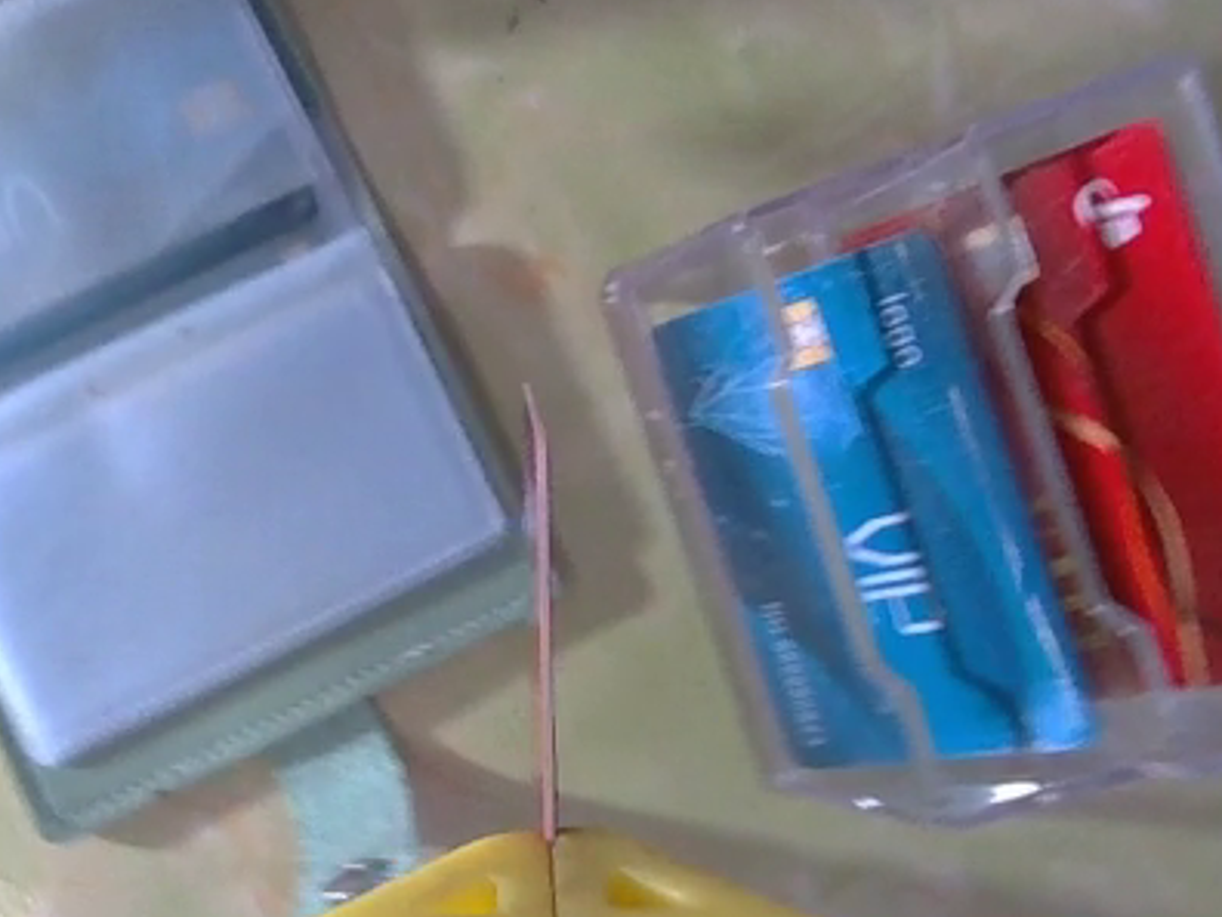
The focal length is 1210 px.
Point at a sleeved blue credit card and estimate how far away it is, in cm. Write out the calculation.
Position in the image: (887, 396)
Opposite edges: (788, 279), (950, 756)
Size in the image = sqrt((950 - 788)**2 + (756 - 279)**2) = 504 px
Actual size ~ 8.4 cm
Distance = focal length * actual size / size in the image = 1210 * 8.4 / 504 = 20.2 cm
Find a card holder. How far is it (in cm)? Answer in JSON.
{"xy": [140, 372], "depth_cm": 21.5}
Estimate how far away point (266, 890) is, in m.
0.223
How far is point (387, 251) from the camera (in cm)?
22.5
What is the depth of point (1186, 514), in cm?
18.3
